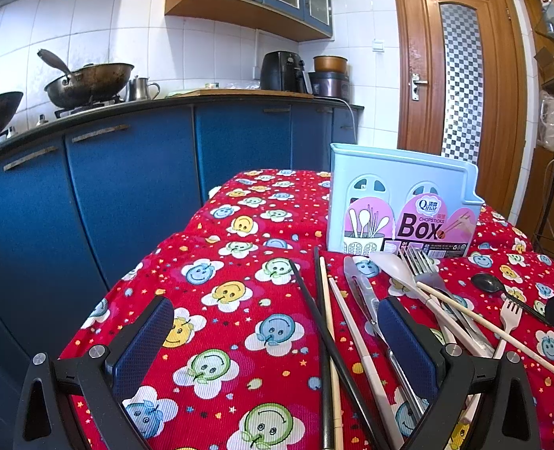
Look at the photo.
Input: Say the depth of the spot at (x=97, y=281). Tell me briefly.
Output: 540mm or so.
Input: Say the depth of the cream spoon near (x=391, y=267). Tell me briefly.
Output: 203mm or so.
Input: Say the depth of the red smiley tablecloth near (x=236, y=312). Tell me briefly.
Output: 180mm or so.
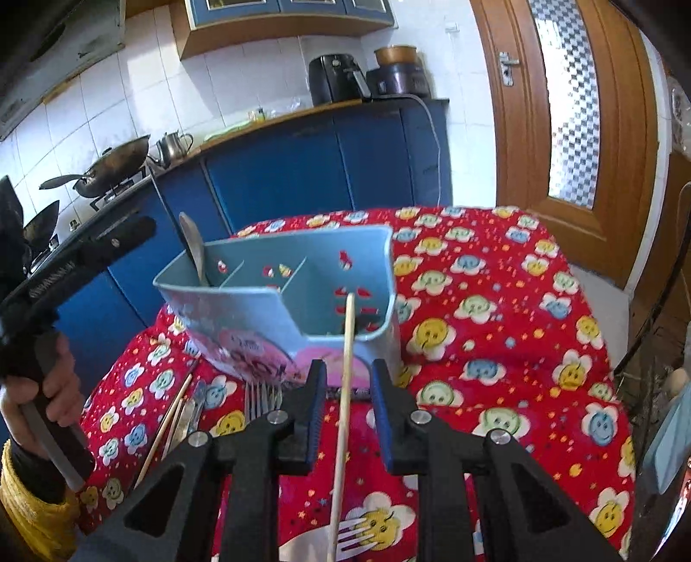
Input: Say the depth of the table stand blue cabinets near (x=302, y=173). Tell me briefly.
Output: 800mm or so.
Input: Say the depth of the spot at (x=366, y=316). Tell me briefly.
Output: 213mm or so.
Input: Say the depth of the spot at (x=461, y=442). Tell me briefly.
Output: 68mm or so.
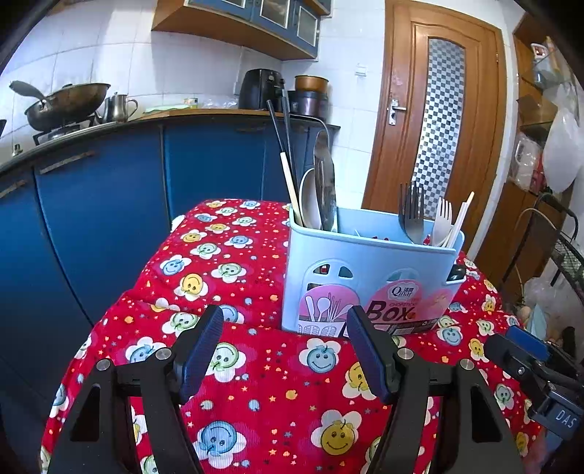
Input: Say the depth of the red smiley-flower cloth near (x=234, y=255). Tell me briefly.
Output: 304mm or so.
Input: Say the depth of the spot at (x=306, y=316). Tell me briefly.
Output: 194mm or so.
Input: Say the depth of the spot at (x=428, y=128). Tell me briefly.
Output: 1065mm or so.
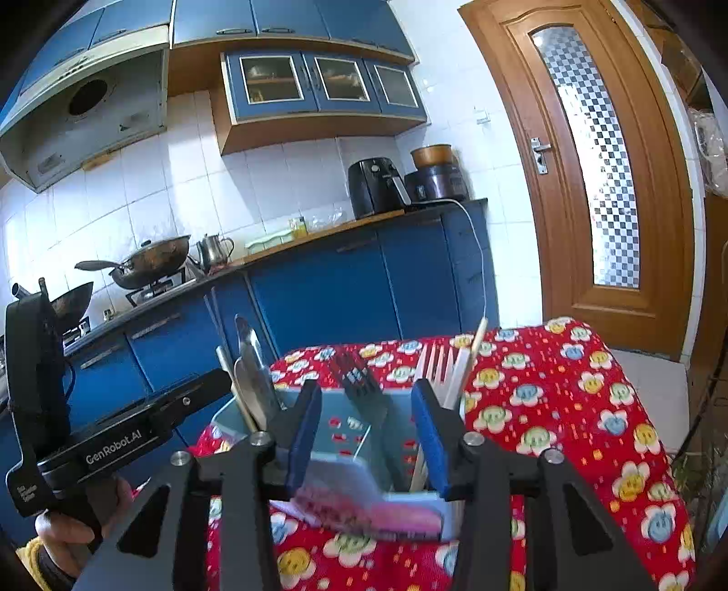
Input: Say the depth of the caddy near (x=346, y=428). Tell me briefly.
Output: 216mm or so.
Input: Say the depth of the wok near (x=150, y=264). Tell me briefly.
Output: 661mm or so.
Input: Say the depth of the spot at (x=305, y=118). Tell me briefly.
Output: 952mm or so.
